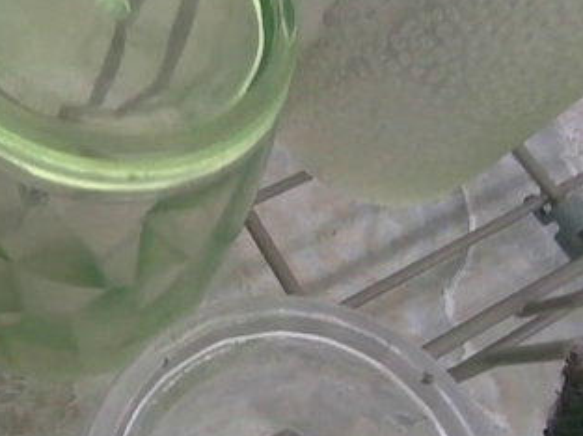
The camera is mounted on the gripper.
Out of the point at <254, 138> and the point at <395, 135>, the one further from the camera is the point at <395, 135>.
The scene depth at the point at <321, 293> is 9.5 inches.
In the real scene, the point at <375, 187> and the point at <135, 2> are separated by 4.1 inches, point to point.
In this image, the depth of the point at <170, 99> is roughly 4.3 inches.
